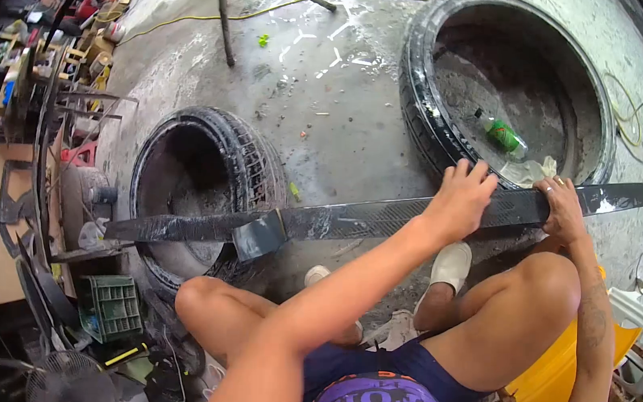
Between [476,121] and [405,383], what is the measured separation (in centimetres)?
69.1

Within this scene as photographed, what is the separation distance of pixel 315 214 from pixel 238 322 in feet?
0.80

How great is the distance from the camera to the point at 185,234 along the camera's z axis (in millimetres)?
548

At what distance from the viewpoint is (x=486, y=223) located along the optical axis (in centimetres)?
34.6

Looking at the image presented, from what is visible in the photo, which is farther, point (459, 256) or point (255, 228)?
point (459, 256)

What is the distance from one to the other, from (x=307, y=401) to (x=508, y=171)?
0.79 metres

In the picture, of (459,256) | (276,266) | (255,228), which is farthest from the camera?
(276,266)

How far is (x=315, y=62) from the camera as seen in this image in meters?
0.76

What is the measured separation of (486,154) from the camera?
1.963 ft

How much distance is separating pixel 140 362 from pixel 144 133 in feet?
4.09

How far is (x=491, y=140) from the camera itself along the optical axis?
1.915 ft

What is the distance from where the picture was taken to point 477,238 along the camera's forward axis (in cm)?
59.6

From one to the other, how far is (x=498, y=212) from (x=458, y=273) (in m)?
0.29

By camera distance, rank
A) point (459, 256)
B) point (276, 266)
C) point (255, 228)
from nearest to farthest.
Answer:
point (255, 228)
point (459, 256)
point (276, 266)

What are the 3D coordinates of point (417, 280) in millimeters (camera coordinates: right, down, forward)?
(280, 229, 654)

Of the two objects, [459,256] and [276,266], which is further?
[276,266]

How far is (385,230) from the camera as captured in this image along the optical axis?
404 millimetres

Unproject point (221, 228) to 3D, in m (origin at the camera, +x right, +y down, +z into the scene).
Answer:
(-0.221, 0.059, 0.509)

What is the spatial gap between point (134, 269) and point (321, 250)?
1.16 metres

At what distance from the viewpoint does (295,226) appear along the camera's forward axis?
0.46 metres

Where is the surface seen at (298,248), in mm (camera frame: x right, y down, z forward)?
(-73, 145, 757)

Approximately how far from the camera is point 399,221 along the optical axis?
0.40 m
